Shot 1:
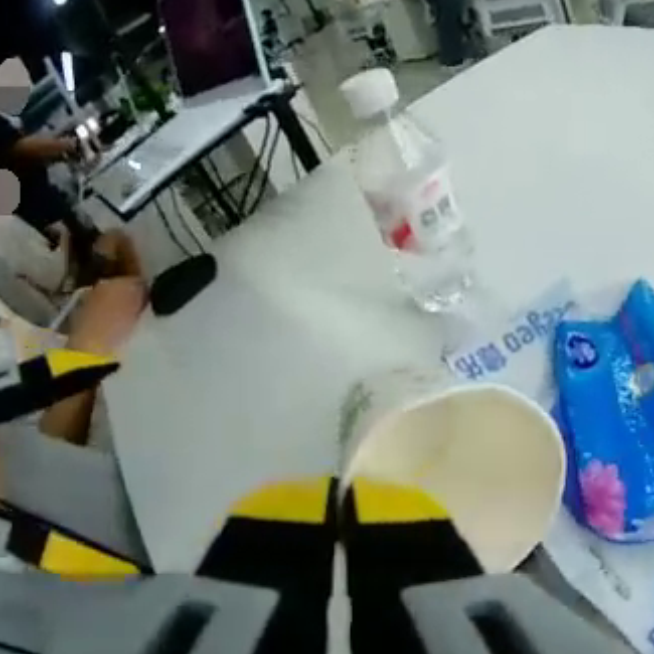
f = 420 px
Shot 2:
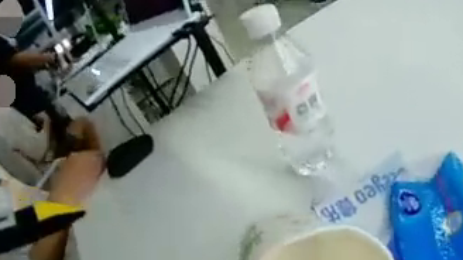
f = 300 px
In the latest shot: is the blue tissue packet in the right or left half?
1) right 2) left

1

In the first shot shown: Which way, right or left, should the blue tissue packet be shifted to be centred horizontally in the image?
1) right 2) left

2

